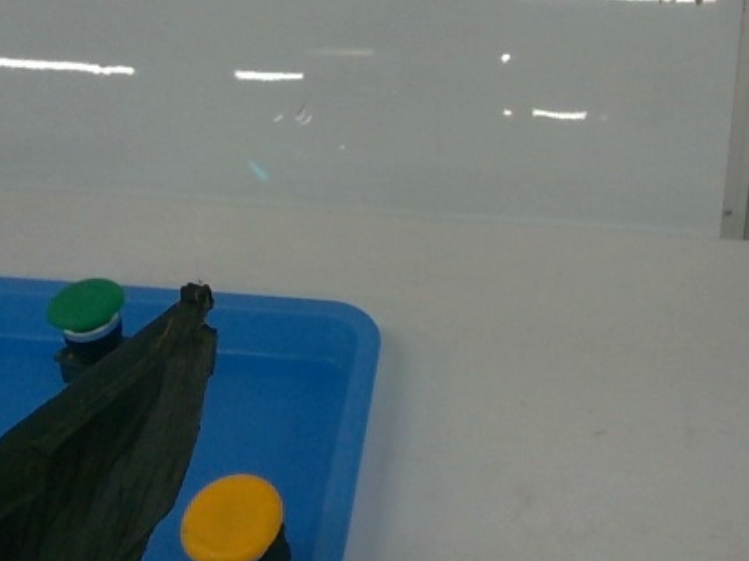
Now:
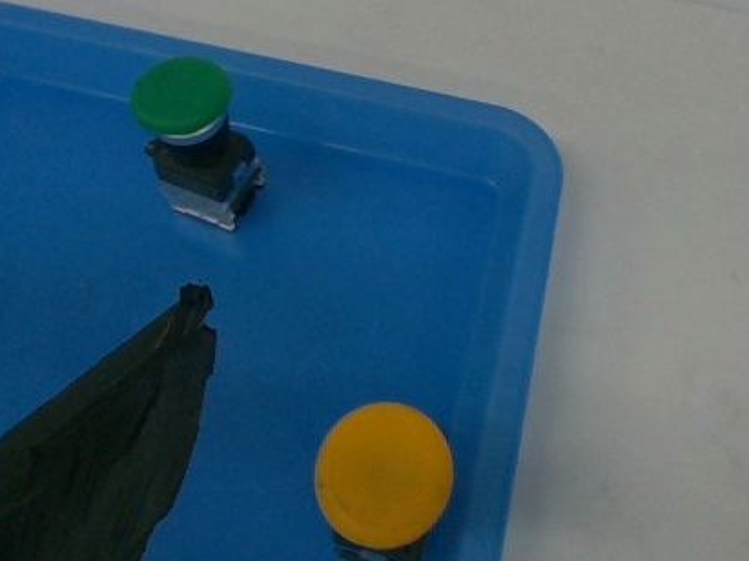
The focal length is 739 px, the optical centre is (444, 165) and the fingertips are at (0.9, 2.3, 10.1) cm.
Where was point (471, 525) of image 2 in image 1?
out of view
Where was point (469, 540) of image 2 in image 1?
out of view
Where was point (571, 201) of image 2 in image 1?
[393, 365]
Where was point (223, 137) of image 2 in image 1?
[117, 335]
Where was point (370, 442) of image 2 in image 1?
[223, 497]
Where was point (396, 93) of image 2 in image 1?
[252, 300]
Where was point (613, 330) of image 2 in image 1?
[429, 453]
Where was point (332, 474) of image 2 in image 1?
[194, 522]
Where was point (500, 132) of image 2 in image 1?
[332, 318]
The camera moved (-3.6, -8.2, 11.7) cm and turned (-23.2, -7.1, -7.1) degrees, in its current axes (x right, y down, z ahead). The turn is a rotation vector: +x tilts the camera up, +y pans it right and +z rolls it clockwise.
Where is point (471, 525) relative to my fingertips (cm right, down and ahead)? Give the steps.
Match in image 1: out of view, so can't triangulate
Depth by eye ≈ 23.8 cm
Right of the camera = (x − centre x) × depth ÷ focal length = (471 − 444) × 23.8 ÷ 739 = 0.9 cm
Down from the camera = (y − centre y) × depth ÷ focal length = (525 − 165) × 23.8 ÷ 739 = 11.6 cm
Offset = (right, down, depth) − fingertips = (0.9, 11.6, 23.8) − (0.9, 2.3, 10.1) = (0.0, 9.3, 13.7) cm
Would the fingertips close on that exact spot? no
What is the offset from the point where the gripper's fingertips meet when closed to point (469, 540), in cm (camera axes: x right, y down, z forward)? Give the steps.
Match in image 1: out of view, so can't triangulate
Depth by eye ≈ 23.5 cm
Right of the camera = (x − centre x) × depth ÷ focal length = (469 − 444) × 23.5 ÷ 739 = 0.8 cm
Down from the camera = (y − centre y) × depth ÷ focal length = (540 − 165) × 23.5 ÷ 739 = 11.9 cm
Offset = (right, down, depth) − fingertips = (0.8, 11.9, 23.5) − (0.9, 2.3, 10.1) = (-0.1, 9.6, 13.4) cm
Would the fingertips close on that exact spot? no
